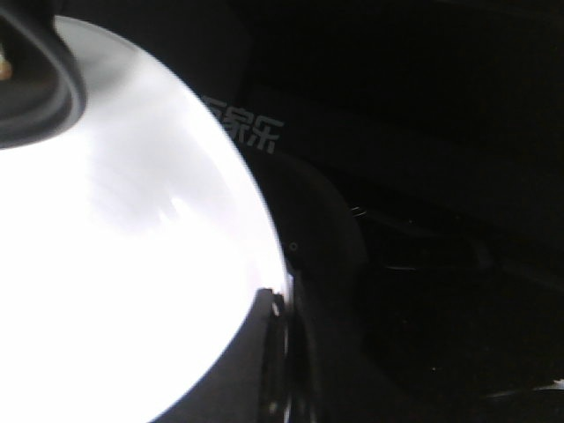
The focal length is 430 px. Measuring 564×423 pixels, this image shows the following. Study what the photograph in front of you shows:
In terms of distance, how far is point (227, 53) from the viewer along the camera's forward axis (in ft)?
0.680

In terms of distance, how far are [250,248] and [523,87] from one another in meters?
0.118

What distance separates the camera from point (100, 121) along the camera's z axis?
14.8cm

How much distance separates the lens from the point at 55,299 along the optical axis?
164 millimetres

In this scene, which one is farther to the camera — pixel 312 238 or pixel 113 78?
pixel 312 238

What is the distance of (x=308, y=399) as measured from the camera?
67 mm

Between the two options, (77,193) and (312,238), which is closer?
(77,193)

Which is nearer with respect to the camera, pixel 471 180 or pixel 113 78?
pixel 113 78

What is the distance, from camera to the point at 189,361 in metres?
0.153

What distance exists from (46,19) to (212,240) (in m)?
0.081

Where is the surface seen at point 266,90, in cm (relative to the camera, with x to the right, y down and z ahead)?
(-0.6, -5.1, 19.8)

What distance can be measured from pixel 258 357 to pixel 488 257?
11.4cm

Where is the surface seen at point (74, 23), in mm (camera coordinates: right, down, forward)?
(-63, -55, 136)

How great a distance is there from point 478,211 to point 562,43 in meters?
0.068

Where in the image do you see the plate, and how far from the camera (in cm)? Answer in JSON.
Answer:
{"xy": [115, 265], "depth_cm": 15.7}

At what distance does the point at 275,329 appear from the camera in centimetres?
9.0

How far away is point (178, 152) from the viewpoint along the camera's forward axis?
5.72 inches

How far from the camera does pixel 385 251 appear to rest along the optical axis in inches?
6.81
